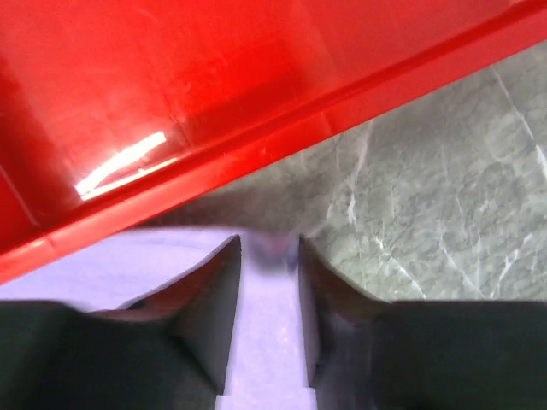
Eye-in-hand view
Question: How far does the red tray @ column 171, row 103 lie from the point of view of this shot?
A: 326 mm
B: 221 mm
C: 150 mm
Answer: B: 221 mm

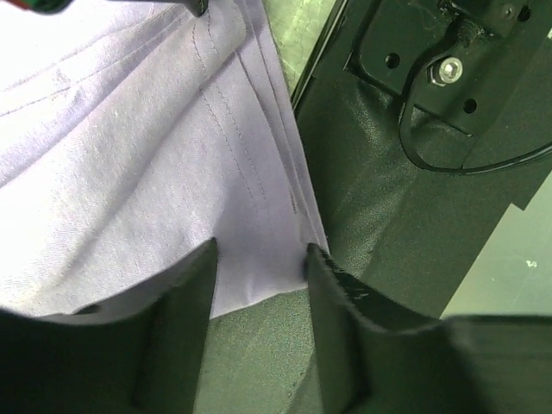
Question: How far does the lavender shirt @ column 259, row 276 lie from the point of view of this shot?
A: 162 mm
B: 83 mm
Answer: A: 162 mm

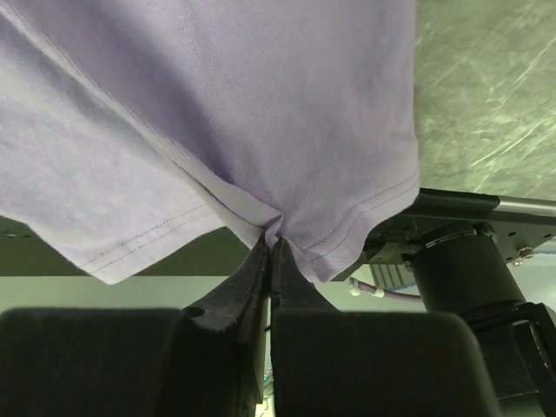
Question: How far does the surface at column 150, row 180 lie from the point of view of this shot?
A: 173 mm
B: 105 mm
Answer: A: 173 mm

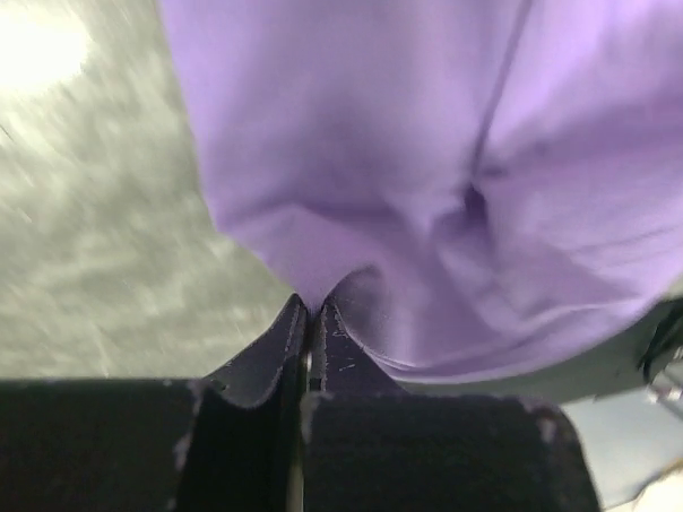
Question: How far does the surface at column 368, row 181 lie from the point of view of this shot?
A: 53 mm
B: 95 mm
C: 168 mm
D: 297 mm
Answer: C: 168 mm

